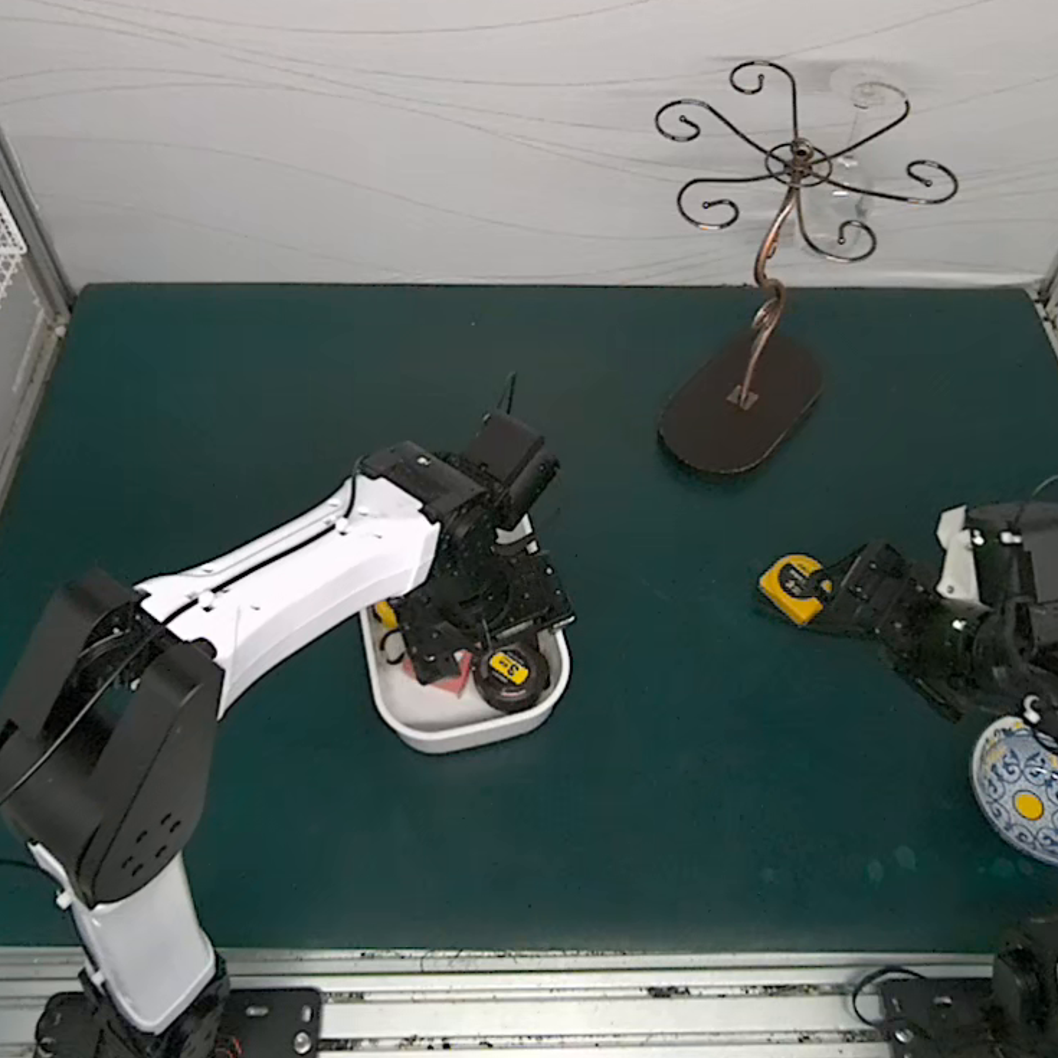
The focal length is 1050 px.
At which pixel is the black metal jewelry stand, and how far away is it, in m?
(742, 410), 1.110 m
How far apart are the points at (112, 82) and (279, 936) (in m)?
0.790
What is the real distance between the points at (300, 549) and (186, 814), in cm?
13.9
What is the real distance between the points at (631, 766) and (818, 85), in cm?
61.6
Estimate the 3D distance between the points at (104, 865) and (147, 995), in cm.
20.0
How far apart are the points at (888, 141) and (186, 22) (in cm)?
65.9
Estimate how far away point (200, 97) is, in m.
1.059
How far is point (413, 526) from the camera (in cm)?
60.4
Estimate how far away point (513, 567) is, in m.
0.810
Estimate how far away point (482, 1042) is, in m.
0.759
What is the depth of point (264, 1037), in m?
0.746
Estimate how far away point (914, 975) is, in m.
0.748
